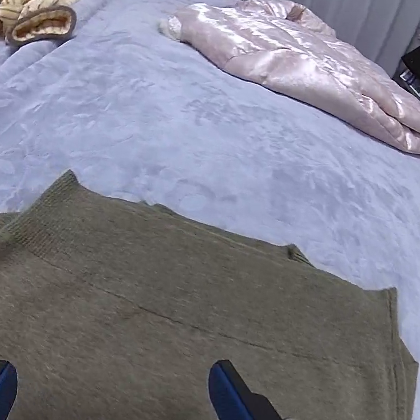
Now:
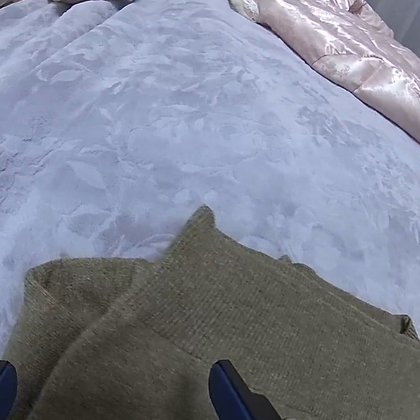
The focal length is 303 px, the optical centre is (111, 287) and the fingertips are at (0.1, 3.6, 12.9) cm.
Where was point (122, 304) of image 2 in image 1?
[4, 230]
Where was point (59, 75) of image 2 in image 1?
out of view
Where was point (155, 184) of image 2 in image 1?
[48, 167]
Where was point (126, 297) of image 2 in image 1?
[7, 226]
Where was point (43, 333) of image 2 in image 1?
out of view
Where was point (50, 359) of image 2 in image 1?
out of view
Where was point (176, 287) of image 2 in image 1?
[43, 220]
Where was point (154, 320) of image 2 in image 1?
[28, 243]
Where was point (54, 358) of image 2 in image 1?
out of view
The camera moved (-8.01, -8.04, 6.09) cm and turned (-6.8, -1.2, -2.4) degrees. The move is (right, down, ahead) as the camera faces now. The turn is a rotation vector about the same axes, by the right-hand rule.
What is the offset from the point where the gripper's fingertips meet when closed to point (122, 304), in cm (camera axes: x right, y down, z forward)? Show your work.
Same point in image 1: (4, 230)
Lens distortion: small
Without the rotation = (4, 230) rotated by (6.8, 1.2, 2.4) degrees = (11, 188)
Parallax in y = 188 - 304 = -116 px
Pixels from centre = 188 - 287 = -99 px
Depth = (focal length · move down - pixels from centre · move ahead) / parallax = (303 · (-8.04) - (-99) · 6.09) / (-116) = (-2436.12 - (-602.91)) / (-116) = -1833.21 / (-116) = 15.8 cm
Right of the camera = (x - centre x) · depth / focal length = (122 - 111) · 15.8 / 303 = 0.6 cm
Down from the camera = (y - centre y) · depth / focal length = (304 - 287) · 15.8 / 303 = 0.9 cm
From the fingertips = (right, down, depth) - fingertips = (0.6, 0.9, 15.8) - (0.1, 3.6, 12.9) = (0.5, -2.7, 2.9) cm
Would the fingertips close on that exact spot? no
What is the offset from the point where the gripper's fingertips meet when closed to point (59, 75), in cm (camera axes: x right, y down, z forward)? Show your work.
Same point in image 1: out of view, so can't triangulate
Depth by eye ≈ 22.4 cm
Right of the camera ≈ -4.8 cm
Down from the camera ≈ -19.3 cm
From the fingertips = (right, down, depth) - fingertips = (-4.8, -19.3, 22.4) - (0.1, 3.6, 12.9) = (-4.9, -22.9, 9.5) cm
Would the fingertips close on that exact spot? no
